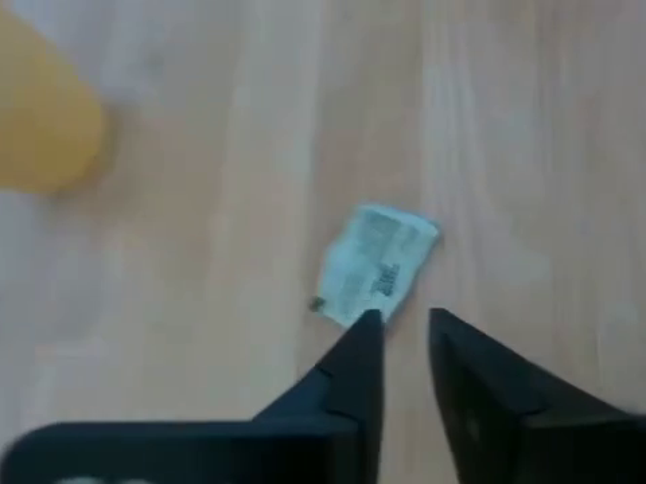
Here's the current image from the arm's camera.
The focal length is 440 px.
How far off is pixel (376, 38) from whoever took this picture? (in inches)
approx. 8 in

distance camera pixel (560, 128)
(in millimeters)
approx. 154 mm

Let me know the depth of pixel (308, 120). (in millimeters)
approx. 201 mm

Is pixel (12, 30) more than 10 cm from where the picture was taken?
yes

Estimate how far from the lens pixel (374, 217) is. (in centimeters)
approx. 17 cm

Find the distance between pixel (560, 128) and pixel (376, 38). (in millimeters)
approx. 93 mm

